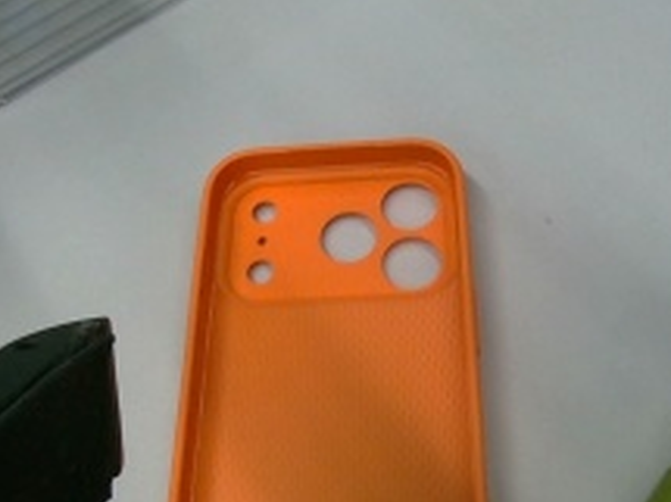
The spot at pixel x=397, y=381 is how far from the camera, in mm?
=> about 176 mm
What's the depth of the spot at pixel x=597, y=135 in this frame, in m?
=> about 0.21 m
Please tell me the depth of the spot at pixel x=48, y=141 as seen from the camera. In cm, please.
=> about 24 cm
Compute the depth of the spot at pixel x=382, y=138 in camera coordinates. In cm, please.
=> about 22 cm
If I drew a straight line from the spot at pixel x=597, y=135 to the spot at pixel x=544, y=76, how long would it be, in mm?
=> about 29 mm
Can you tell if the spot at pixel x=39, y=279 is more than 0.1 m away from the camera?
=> yes
